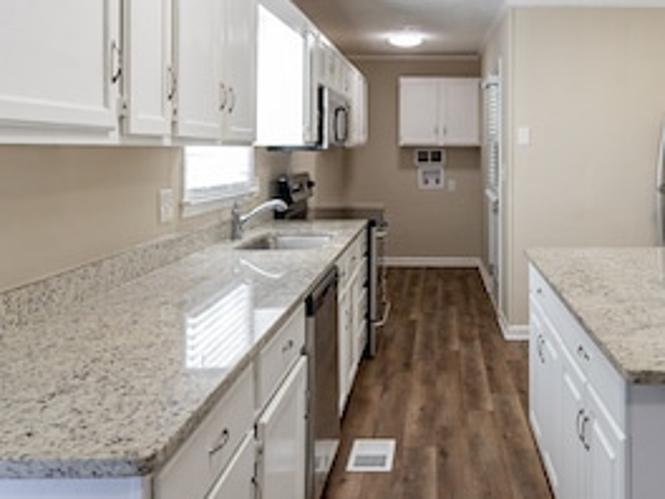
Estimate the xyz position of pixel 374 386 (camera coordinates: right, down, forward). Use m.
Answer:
(0.27, 0.73, 3.85)

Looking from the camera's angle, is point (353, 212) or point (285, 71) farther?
point (353, 212)

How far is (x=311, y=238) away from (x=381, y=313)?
1.48 meters

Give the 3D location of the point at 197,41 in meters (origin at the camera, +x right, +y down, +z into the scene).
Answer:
(-0.39, -0.64, 2.01)

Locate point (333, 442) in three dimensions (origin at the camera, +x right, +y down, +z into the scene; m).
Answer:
(0.04, 0.74, 2.81)

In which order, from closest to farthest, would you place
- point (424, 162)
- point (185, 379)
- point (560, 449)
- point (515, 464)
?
point (185, 379), point (560, 449), point (515, 464), point (424, 162)

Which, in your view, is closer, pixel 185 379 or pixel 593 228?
pixel 185 379

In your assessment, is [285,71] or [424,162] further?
[424,162]

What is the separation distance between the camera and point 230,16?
7.48ft

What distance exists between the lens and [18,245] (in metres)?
1.89

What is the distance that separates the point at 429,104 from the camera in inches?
275

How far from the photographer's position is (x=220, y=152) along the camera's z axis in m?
3.59

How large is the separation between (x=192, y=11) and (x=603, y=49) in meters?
3.33

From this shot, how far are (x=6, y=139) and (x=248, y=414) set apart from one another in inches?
33.1

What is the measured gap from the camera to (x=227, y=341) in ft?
5.72

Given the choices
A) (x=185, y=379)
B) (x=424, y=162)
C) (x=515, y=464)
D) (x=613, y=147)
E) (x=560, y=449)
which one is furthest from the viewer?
(x=424, y=162)

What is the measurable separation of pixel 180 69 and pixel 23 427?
40.4 inches

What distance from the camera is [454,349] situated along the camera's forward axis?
14.7ft

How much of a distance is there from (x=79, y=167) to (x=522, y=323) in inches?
130

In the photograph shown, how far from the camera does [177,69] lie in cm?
189

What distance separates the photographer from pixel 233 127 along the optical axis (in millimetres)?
2378

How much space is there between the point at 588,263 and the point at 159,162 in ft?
5.80

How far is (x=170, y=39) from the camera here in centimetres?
182
